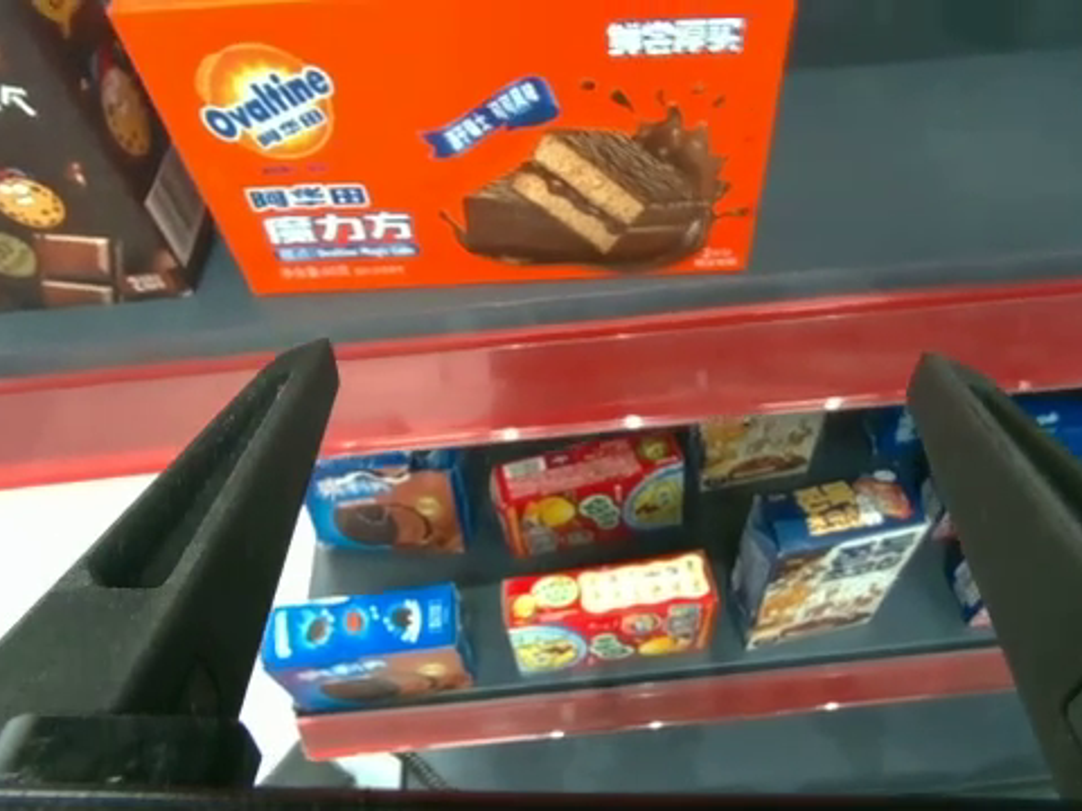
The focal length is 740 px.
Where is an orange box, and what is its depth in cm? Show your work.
Location: (454, 136)
Opposite edges: (179, 147), (767, 147)
Size in pixels = 767 − 179 = 588 px
True size ≈ 16.4 cm
Distance from the camera = focal length × true size ÷ size in pixels = 740 × 16.4 ÷ 588 = 20.6 cm
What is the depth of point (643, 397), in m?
0.242
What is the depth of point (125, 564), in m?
0.081
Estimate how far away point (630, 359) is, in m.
0.235
